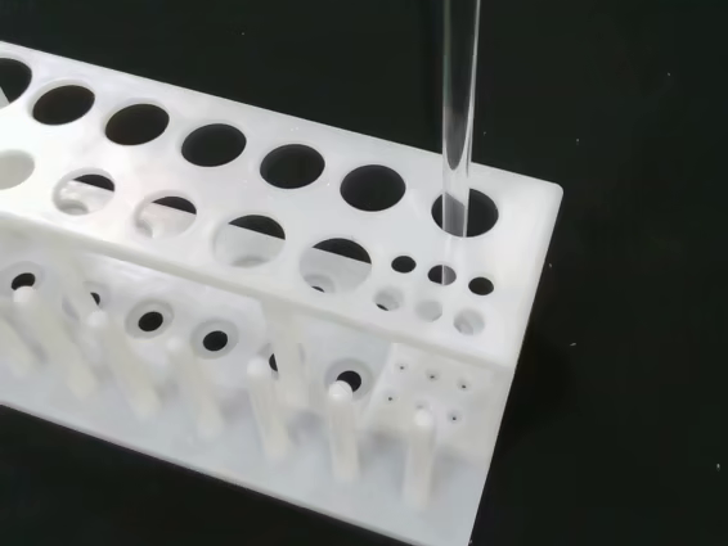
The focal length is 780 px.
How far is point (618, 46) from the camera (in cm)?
43.1
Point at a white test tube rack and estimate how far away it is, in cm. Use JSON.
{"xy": [295, 279], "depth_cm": 23.3}
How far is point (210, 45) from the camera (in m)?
0.42
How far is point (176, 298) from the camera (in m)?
0.33
